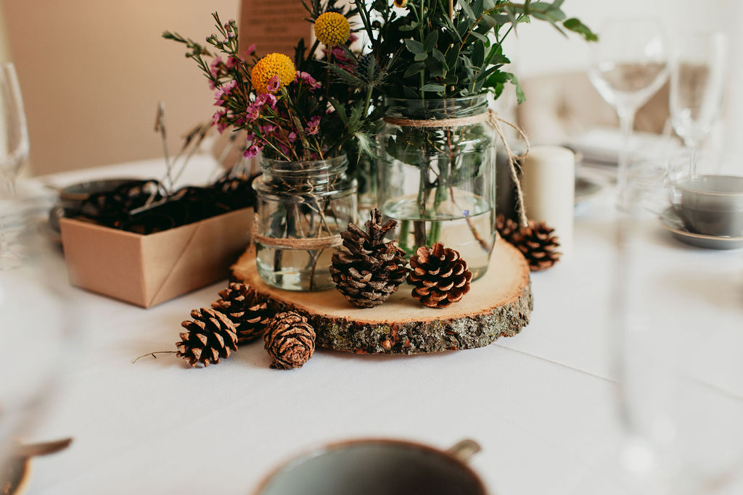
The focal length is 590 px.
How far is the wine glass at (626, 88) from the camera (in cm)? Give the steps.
Opposite edges: (619, 20), (619, 203)
Real span ≈ 34.0 cm
Apparent span = 203 - 20 = 183 px
Depth = focal length · real span / apparent span = 590 · 34.0 / 183 = 109.6 cm
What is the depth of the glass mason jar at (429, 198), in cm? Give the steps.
Opposite edges: (471, 96), (474, 281)
Real span ≈ 19.8 cm
Apparent span = √((474 - 471)² + (281 - 96)²) = 185 px
Depth = focal length · real span / apparent span = 590 · 19.8 / 185 = 63.1 cm
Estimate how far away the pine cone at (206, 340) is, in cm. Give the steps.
Opposite edges: (175, 344), (237, 344)
Real span ≈ 5.8 cm
Apparent span = 237 - 175 = 62 px
Depth = focal length · real span / apparent span = 590 · 5.8 / 62 = 55.2 cm
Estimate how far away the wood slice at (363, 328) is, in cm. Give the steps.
Opposite edges: (236, 279), (530, 273)
Real span ≈ 27.8 cm
Apparent span = √((530 - 236)² + (279 - 273)²) = 294 px
Depth = focal length · real span / apparent span = 590 · 27.8 / 294 = 55.8 cm
